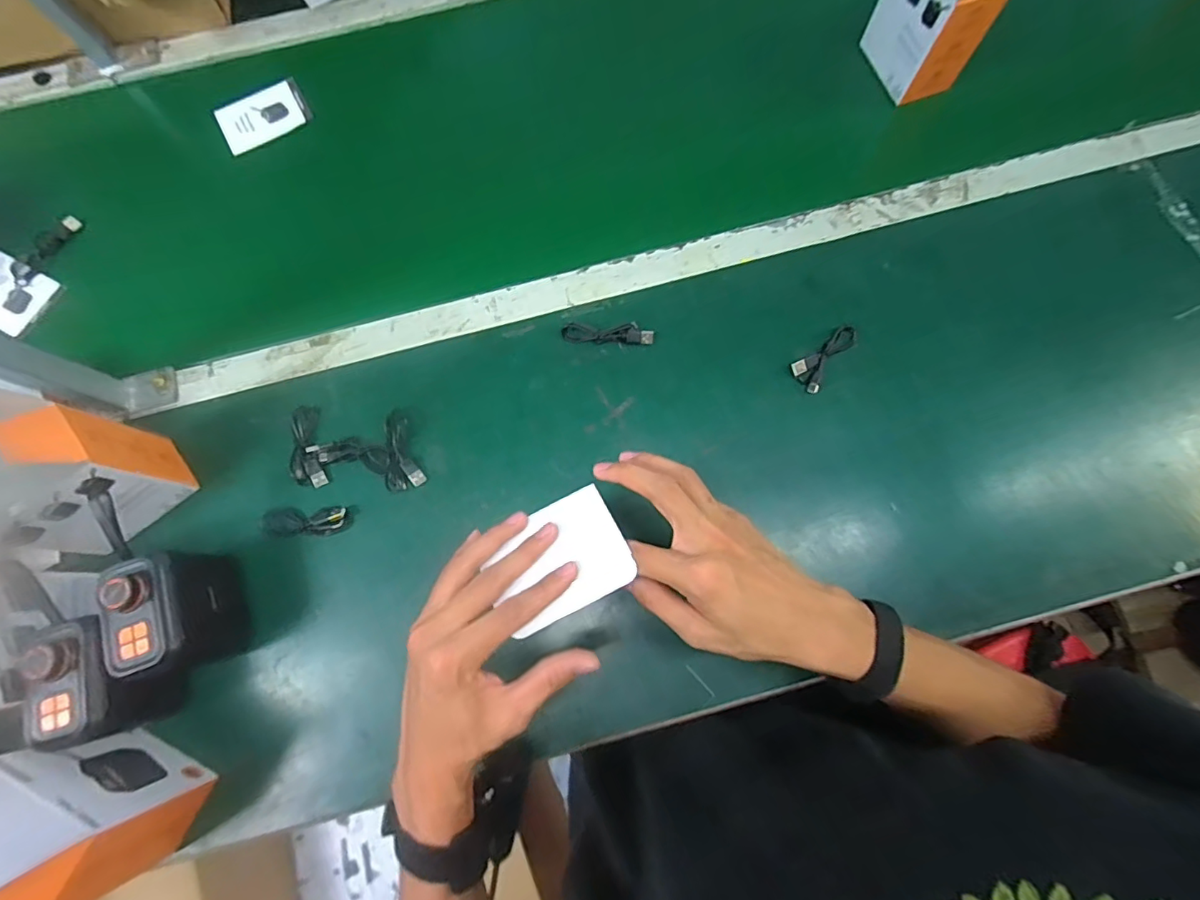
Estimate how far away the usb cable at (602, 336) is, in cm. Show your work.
Endpoints: (560, 334), (655, 334)
Actual span ≈ 9.4 cm
Span in pixels = 655 - 560 = 95 px
Focal length ≈ 530 px
Depth = focal length * actual span / span in pixels = 530 * 9.4 / 95 = 52.4 cm
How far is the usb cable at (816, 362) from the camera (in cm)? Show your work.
Endpoints: (794, 379), (856, 331)
Actual span ≈ 7.7 cm
Span in pixels = sqrt((856 - 794)^2 + (379 - 331)^2) = 78 px
Depth = focal length * actual span / span in pixels = 530 * 7.7 / 78 = 52.3 cm
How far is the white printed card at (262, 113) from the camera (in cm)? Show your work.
Endpoints: (222, 136), (304, 99)
Actual span ≈ 10.5 cm
Span in pixels = sqrt((304 - 222)^2 + (136 - 99)^2) = 90 px
Depth = focal length * actual span / span in pixels = 530 * 10.5 / 90 = 61.8 cm
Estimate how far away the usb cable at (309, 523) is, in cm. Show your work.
Endpoints: (262, 522), (353, 521)
Actual span ≈ 8.4 cm
Span in pixels = sqrt((353 - 262)^2 + (522 - 521)^2) = 91 px
Depth = focal length * actual span / span in pixels = 530 * 8.4 / 91 = 48.9 cm
